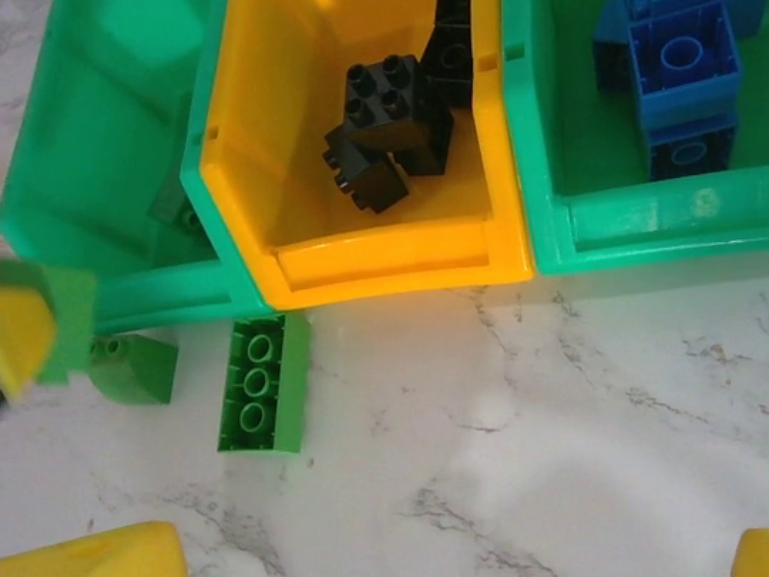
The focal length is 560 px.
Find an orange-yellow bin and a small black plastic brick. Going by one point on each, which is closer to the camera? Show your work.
Orange-yellow bin: pixel (315, 250), depth ≈ 22.8 cm
Small black plastic brick: pixel (368, 177), depth ≈ 25.2 cm
Comparison: 22.8 < 25.2
Closer: orange-yellow bin
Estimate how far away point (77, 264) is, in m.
0.283
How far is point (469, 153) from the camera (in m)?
0.269
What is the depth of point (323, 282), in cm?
23.8
